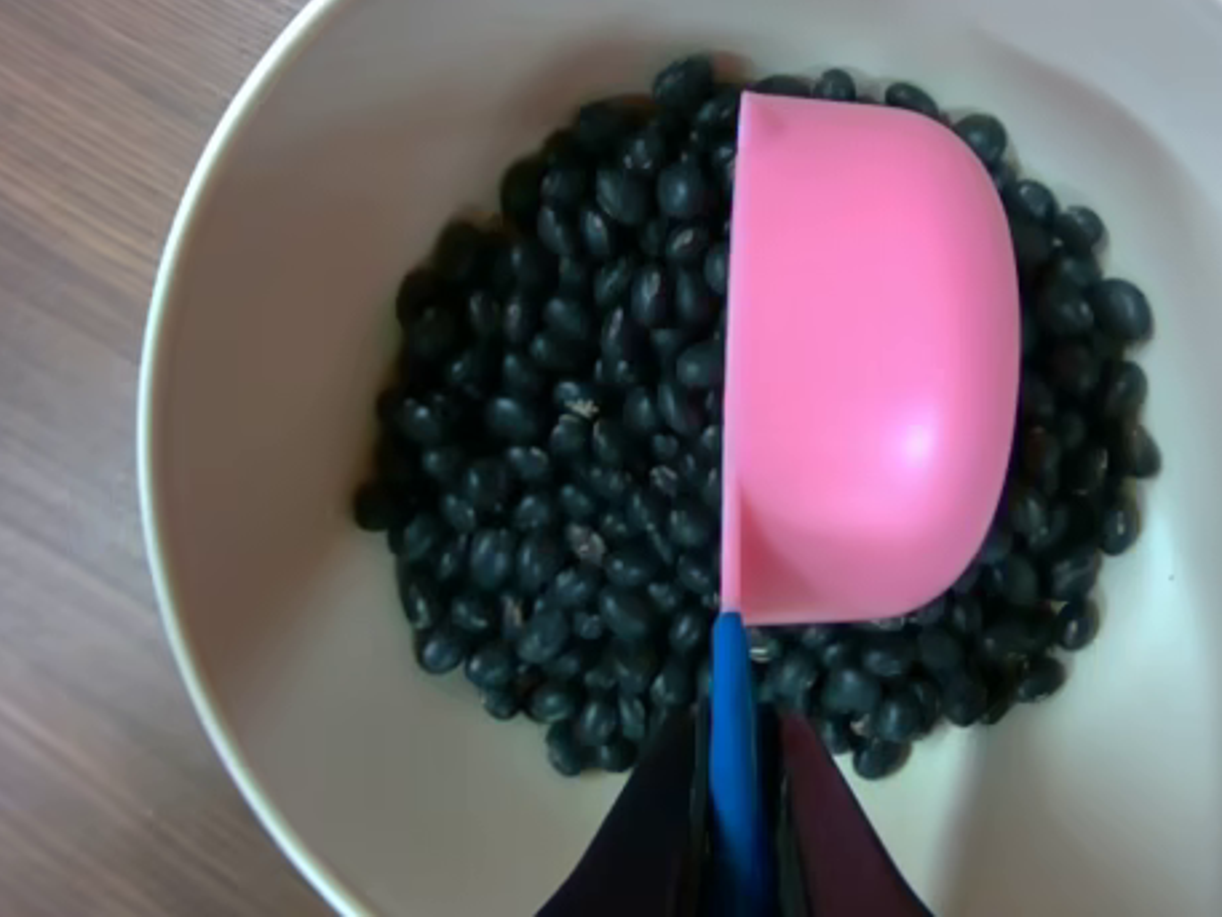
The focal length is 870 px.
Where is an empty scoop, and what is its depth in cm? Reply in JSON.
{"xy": [873, 356], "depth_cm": 10.6}
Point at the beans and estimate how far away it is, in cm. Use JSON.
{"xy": [538, 490], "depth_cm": 16.2}
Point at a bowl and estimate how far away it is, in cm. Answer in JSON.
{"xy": [244, 303], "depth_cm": 12.9}
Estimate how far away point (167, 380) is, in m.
0.122
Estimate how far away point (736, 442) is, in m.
0.103
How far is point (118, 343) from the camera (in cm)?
23.8
